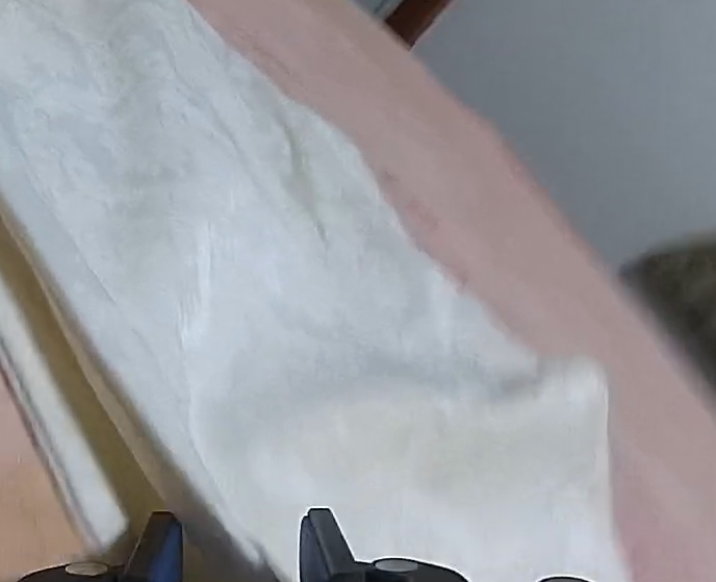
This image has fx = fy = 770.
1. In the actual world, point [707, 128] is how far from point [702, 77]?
0.1 metres
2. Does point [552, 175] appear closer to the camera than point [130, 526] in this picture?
no
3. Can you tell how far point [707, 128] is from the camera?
1.3 metres
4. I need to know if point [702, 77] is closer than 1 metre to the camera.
no
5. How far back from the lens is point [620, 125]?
1.4 metres
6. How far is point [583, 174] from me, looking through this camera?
1.4 metres
